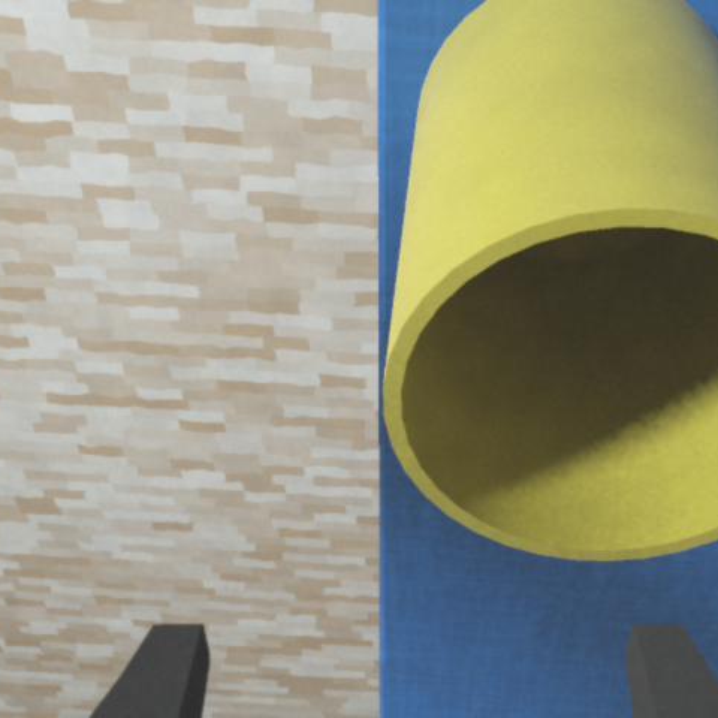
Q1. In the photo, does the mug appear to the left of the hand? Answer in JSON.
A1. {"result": false}

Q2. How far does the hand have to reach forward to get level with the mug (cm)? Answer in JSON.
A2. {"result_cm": 11.0}

